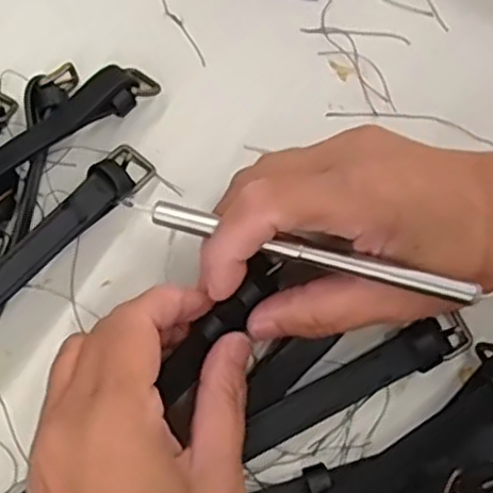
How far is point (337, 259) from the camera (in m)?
0.27
